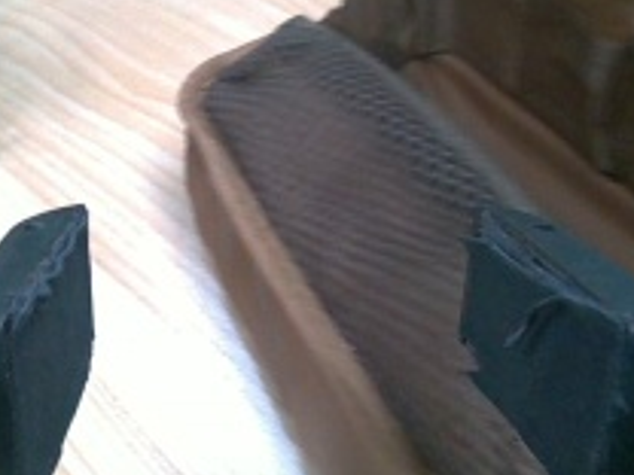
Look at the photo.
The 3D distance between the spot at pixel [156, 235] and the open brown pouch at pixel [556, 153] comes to 5.2 inches.
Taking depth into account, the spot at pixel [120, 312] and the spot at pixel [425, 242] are 4.2 inches apart.
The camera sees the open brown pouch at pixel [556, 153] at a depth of 8.5 inches.
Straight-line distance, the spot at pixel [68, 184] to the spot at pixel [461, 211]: 6.5 inches.
